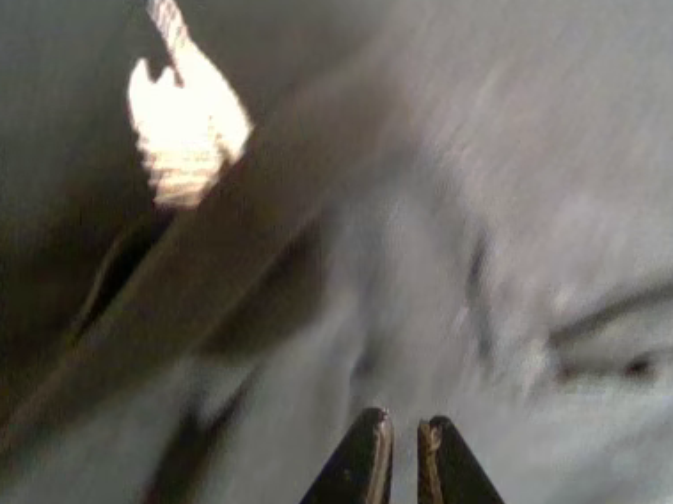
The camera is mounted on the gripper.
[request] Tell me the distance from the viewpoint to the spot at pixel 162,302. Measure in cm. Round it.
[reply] 13 cm
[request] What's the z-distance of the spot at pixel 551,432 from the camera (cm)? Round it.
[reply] 16 cm
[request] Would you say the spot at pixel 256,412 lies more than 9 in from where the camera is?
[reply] nope
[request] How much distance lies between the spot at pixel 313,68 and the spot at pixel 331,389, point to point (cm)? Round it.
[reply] 8 cm
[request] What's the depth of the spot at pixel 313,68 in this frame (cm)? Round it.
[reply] 13 cm
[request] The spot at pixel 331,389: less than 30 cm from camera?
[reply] yep
